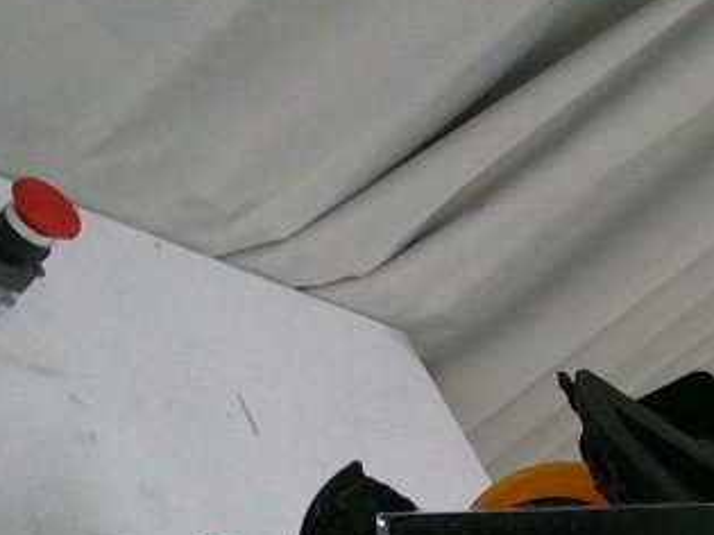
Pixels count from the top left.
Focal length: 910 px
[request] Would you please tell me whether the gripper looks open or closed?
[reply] It looks open.
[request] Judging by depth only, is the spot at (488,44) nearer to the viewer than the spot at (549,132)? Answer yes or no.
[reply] Yes
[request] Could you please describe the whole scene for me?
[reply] A white, slightly marked surface fills the lower left of the tilted view, with a push button at its left edge. Pale, folded fabric hangs behind it, and dark parts that look like the gripper's, along with a rounded orange object, show along the bottom and lower right.
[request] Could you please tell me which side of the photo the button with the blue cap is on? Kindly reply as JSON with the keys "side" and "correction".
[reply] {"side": "left", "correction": "The button's cap is red, not blue."}
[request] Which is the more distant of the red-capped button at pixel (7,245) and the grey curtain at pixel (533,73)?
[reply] Looks like the grey curtain.
